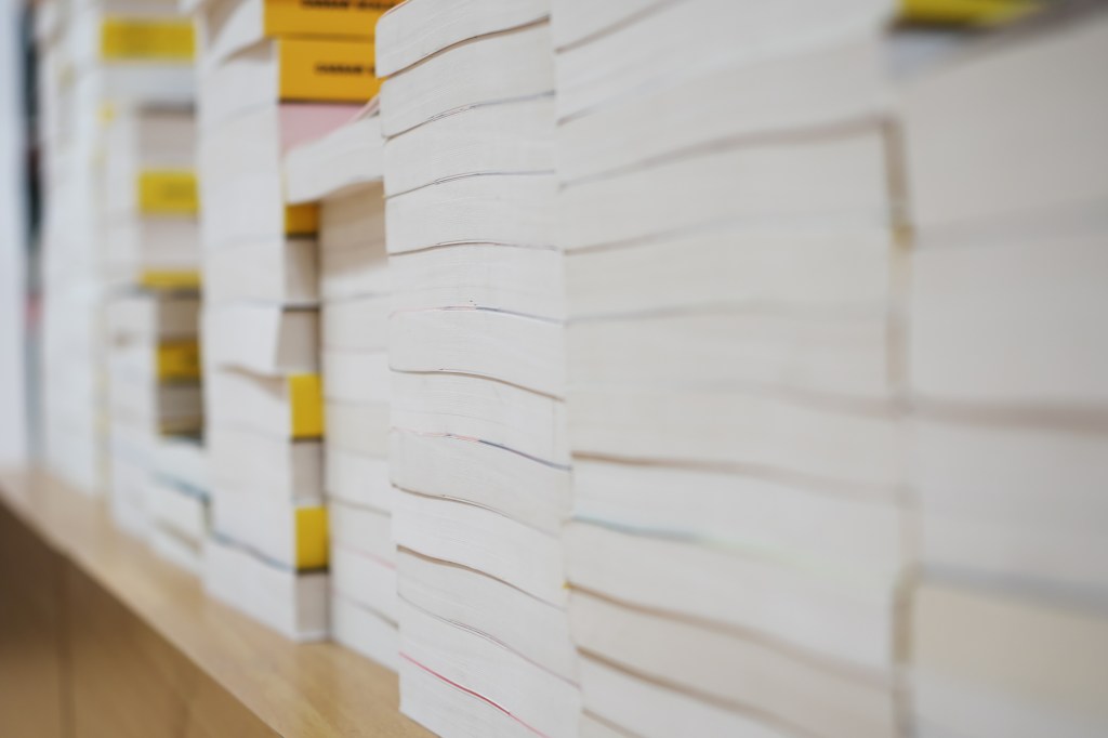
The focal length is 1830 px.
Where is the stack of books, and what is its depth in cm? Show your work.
Position in the image: (356, 377)
Endpoints: (342, 129), (369, 656)
Apparent span = √((369 - 342)² + (656 - 129)²) = 528 px
Physical span ≈ 26.0 cm
Distance from the camera = focal length · physical span / apparent span = 1830 · 26.0 / 528 = 90.1 cm
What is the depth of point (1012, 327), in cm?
57.0
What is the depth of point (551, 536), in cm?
72.6
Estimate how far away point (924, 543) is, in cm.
58.9
